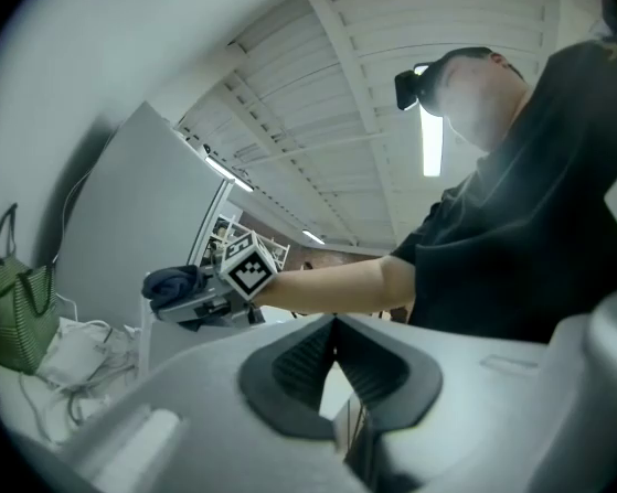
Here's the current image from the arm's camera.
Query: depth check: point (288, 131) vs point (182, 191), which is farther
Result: point (288, 131)
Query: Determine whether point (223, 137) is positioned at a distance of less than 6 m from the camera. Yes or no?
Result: yes
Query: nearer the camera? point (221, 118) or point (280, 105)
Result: point (280, 105)
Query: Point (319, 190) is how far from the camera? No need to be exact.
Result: 3.3 m
